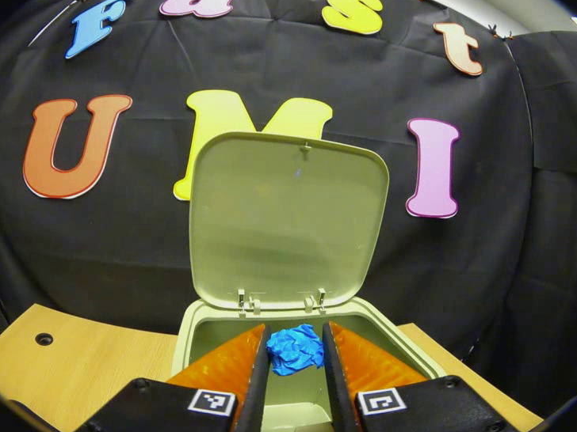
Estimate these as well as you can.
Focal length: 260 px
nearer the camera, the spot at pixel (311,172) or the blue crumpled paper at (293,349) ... the blue crumpled paper at (293,349)
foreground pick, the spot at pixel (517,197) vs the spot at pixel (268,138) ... the spot at pixel (268,138)
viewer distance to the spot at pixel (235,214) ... 21.7 centimeters
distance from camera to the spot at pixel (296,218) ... 23.0 centimeters
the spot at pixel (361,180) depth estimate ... 23.4 centimeters
